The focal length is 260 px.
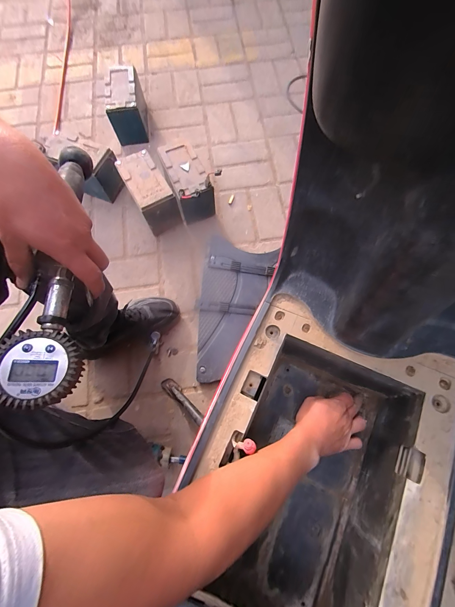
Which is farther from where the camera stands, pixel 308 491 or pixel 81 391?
pixel 81 391

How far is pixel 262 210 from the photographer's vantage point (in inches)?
31.85

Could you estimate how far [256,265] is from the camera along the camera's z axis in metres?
0.726

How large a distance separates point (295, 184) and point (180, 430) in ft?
1.893

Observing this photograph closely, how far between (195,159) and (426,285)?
0.660 metres

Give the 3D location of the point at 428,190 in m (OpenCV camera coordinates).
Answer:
(0.149, -0.083, 0.190)

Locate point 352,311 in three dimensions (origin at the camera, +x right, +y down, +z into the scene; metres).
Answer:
(0.167, 0.011, 0.344)

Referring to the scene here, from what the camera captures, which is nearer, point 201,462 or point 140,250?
point 201,462

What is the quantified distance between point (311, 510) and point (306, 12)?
165.0cm

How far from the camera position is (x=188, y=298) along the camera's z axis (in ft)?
2.401

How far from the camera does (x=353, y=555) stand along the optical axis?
369 mm

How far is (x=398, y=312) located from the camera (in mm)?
294

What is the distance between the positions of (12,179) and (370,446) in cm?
61.5

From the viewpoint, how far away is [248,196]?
2.721ft

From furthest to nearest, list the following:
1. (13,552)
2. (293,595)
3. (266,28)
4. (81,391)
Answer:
1. (266,28)
2. (81,391)
3. (293,595)
4. (13,552)

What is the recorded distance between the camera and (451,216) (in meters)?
0.188

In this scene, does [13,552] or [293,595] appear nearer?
[13,552]

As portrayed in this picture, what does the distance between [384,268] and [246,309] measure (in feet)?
1.463

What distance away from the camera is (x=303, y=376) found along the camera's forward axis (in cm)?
52.4

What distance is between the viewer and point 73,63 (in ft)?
3.366

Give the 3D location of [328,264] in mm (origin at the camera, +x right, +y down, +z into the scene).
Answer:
(156, -61, 397)

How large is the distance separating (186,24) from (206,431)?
156.2cm

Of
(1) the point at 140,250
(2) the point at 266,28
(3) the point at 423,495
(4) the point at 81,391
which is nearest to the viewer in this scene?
(3) the point at 423,495
